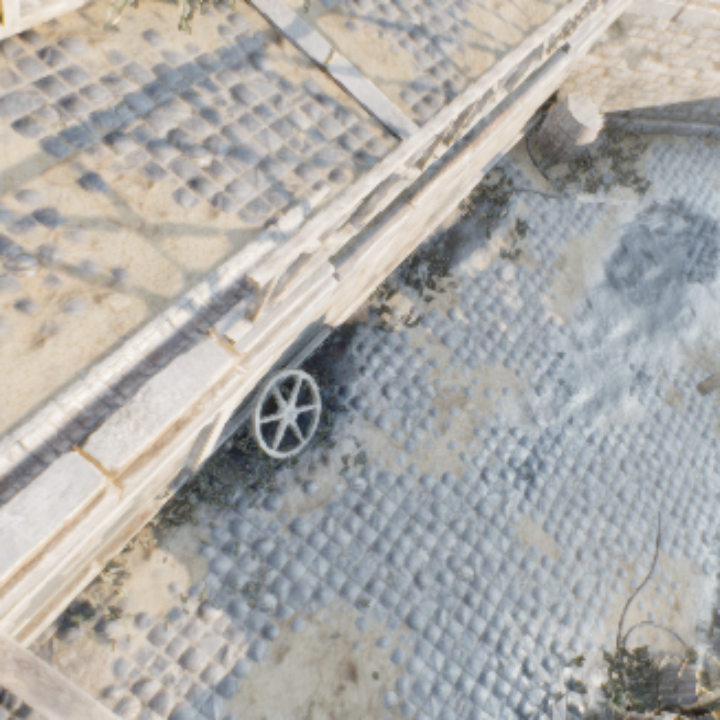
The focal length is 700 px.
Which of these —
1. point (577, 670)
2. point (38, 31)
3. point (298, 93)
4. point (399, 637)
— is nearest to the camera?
point (38, 31)

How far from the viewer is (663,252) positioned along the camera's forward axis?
1466 cm

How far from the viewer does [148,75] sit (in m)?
7.48

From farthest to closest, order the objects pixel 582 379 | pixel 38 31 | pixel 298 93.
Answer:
pixel 582 379
pixel 298 93
pixel 38 31

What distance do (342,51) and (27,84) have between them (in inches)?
136

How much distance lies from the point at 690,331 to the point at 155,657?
1146 cm

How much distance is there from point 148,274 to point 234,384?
1208 mm

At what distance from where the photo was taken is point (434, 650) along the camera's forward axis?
30.1ft

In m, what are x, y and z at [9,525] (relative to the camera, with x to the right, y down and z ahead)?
(-2.34, 1.15, 5.16)

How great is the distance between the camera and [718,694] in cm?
944

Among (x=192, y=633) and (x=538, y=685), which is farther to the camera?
(x=538, y=685)

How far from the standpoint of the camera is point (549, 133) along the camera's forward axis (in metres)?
14.1

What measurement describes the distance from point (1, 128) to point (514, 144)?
966cm

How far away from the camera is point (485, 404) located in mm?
11237

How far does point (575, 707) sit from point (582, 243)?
8.62 meters

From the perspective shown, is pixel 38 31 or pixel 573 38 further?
pixel 573 38

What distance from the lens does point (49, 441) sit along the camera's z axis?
18.4ft

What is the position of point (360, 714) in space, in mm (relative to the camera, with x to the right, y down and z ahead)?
(36, 4374, 8534)

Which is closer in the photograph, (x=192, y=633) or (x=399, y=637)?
(x=192, y=633)

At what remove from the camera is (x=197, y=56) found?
7828 mm

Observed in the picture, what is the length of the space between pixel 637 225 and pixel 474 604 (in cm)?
922

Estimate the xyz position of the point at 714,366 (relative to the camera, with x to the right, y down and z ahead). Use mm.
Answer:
(7345, 142, 13653)

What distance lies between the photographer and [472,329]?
11829 mm
